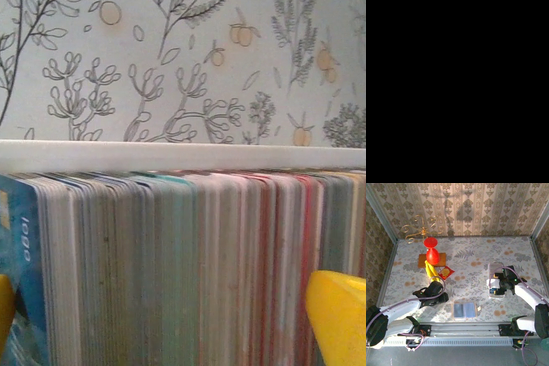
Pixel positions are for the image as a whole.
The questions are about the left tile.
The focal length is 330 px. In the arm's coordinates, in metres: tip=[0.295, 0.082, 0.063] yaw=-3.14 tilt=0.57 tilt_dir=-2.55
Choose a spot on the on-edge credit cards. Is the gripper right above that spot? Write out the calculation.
On-edge credit cards: at (138, 257)
Going straight down, the gripper lands at: (160, 289)
Error right in the picture ≈ -0.009 m
Error up in the picture ≈ 0.013 m
Picture right, in the arm's axes = (cos(yaw), sin(yaw)) = (cos(-3.14), sin(-3.14)) = (-1.000, -0.002)
Picture up, in the arm's axes = (-sin(yaw), cos(yaw)) = (0.002, -1.000)
Move = error right * picture right + error up * picture up = -0.009 * (-1.000, -0.002) + 0.013 * (0.002, -1.000) = (0.009, -0.013) m
New position = tip + move = (0.295, 0.082) + (0.009, -0.013) = (0.304, 0.069) m
Length of the move = sqrt(0.009^2 + (-0.013)^2) = 0.016 m
Lined up (within 0.02 m)? 0.016 < 0.02, so yes
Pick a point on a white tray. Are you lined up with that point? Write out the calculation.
White tray: at (138, 156)
Going straight down, the gripper lands at: (160, 289)
Error right in the picture ≈ -0.001 m
Error up in the picture ≈ 0.037 m
Picture right, in the arm's axes = (cos(yaw), sin(yaw)) = (cos(-3.14), sin(-3.14)) = (-1.000, -0.002)
Picture up, in the arm's axes = (-sin(yaw), cos(yaw)) = (0.002, -1.000)
Move = error right * picture right + error up * picture up = -0.001 * (-1.000, -0.002) + 0.037 * (0.002, -1.000) = (0.001, -0.037) m
New position = tip + move = (0.295, 0.082) + (0.001, -0.037) = (0.296, 0.045) m
Length of the move = sqrt(0.001^2 + (-0.037)^2) = 0.037 m
Lined up (within 0.02 m)? 0.037 >= 0.02, so no
